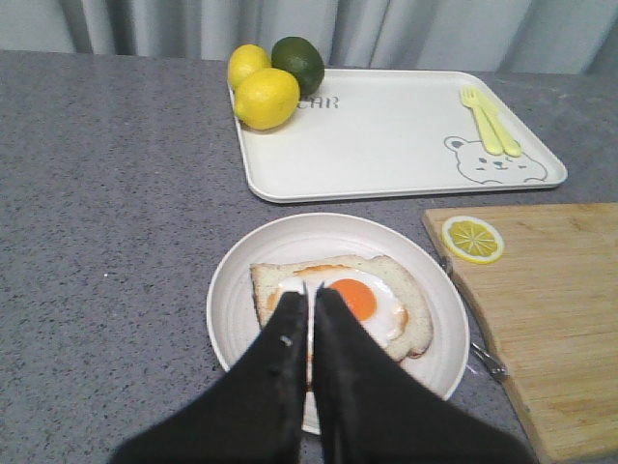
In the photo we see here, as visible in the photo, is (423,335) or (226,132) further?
(226,132)

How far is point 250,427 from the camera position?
0.210 ft

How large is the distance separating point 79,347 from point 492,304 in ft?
1.052

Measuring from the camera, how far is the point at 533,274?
431 millimetres

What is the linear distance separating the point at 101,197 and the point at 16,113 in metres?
0.173

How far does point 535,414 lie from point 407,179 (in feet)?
0.877

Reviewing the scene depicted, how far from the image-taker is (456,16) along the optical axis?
73.6 centimetres

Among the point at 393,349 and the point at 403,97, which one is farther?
the point at 403,97

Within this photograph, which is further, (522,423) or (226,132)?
(226,132)

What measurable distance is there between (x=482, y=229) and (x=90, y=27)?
55.4 cm

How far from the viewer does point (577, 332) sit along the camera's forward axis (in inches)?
15.38

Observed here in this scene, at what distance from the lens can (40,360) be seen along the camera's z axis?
323 millimetres

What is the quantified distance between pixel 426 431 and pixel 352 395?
13 mm

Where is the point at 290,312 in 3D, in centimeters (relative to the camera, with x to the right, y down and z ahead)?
(-0.4, 2.3, 10.7)

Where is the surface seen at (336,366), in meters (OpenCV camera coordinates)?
(0.005, 0.028, 0.084)

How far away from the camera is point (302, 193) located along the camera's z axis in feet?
1.584

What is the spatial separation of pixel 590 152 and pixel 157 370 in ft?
1.923

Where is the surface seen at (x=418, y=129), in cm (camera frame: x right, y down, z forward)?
(13.9, -10.4, 60.6)

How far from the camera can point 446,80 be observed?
708mm

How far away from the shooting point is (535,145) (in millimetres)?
600

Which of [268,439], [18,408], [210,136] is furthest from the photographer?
[210,136]

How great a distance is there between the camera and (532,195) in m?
0.539

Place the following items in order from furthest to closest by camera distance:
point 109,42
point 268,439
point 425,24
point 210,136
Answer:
point 425,24 > point 109,42 > point 210,136 > point 268,439
